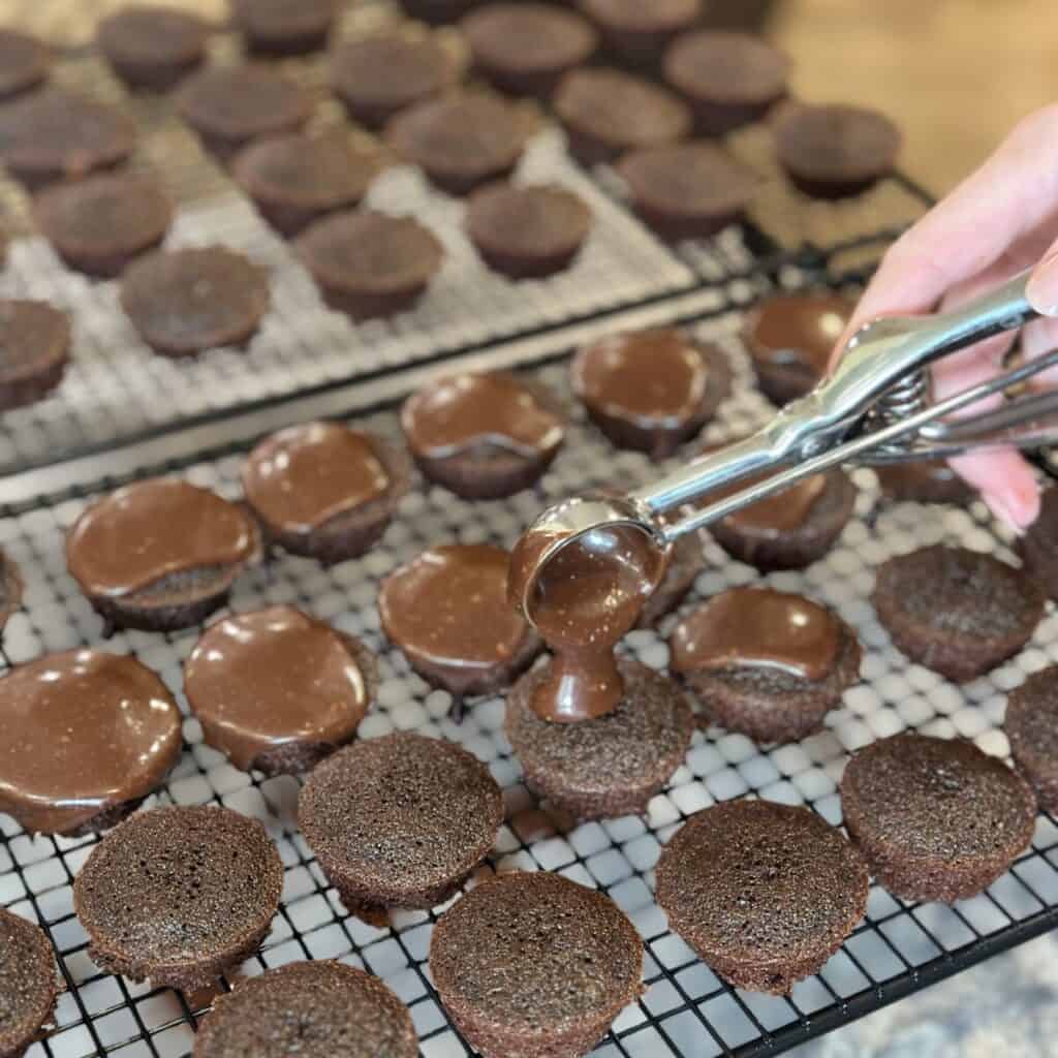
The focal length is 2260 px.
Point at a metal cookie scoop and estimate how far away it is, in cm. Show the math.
Position in the image: (823, 432)
Edge pixels: (515, 563), (1056, 351)
Span in the image = √((1056 − 515)² + (563 − 351)²) = 581 px
True span ≈ 13.0 cm
Distance from the camera = focal length × true span ÷ span in the image = 2260 × 13.0 ÷ 581 = 50.6 cm
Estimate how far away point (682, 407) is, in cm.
61.5
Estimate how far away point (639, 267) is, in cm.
73.1
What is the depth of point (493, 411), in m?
0.607
